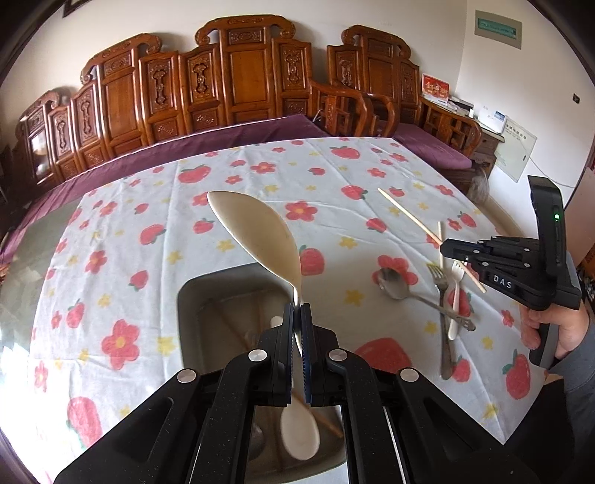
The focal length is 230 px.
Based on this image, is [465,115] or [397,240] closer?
[397,240]

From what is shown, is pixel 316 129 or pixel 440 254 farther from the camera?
pixel 316 129

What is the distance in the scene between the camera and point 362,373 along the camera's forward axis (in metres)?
0.067

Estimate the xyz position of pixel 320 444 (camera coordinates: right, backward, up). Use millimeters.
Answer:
(23, -164, -185)

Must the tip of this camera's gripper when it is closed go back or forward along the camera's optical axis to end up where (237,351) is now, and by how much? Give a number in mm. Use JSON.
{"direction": "forward", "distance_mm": 95}

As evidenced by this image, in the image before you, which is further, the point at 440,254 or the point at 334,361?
the point at 440,254

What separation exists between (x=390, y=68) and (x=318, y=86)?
0.620 m

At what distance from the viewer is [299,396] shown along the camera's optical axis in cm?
19.2

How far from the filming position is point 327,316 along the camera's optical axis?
0.851 ft

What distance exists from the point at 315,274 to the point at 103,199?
55.3 centimetres

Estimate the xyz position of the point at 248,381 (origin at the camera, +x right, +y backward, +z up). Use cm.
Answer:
(-1.6, -6.6, -4.2)

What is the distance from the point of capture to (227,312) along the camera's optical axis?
0.254 m

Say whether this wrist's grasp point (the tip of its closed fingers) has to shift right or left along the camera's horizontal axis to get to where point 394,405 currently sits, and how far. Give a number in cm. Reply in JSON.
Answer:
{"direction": "right", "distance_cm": 3.2}

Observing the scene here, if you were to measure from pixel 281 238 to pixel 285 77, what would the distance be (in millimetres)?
1238

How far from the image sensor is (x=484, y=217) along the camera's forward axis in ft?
1.357

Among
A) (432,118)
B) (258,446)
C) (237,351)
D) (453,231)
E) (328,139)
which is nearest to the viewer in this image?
(258,446)

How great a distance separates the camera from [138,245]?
320mm

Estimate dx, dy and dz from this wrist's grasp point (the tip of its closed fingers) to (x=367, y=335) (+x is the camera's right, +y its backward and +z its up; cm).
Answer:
(8.2, -11.3, -6.0)

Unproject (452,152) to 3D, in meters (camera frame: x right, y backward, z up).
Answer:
(0.837, -0.938, 0.547)

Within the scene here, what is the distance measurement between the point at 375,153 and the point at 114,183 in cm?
73.6

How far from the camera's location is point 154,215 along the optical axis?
1.217 ft

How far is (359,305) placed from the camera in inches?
10.58

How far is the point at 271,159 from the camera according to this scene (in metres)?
0.506

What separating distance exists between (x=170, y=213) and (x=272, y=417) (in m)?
0.369

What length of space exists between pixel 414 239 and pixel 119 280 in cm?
48.2

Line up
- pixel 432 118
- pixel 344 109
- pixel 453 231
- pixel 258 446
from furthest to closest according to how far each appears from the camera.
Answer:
1. pixel 432 118
2. pixel 344 109
3. pixel 453 231
4. pixel 258 446

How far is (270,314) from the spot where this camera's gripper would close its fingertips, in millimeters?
135
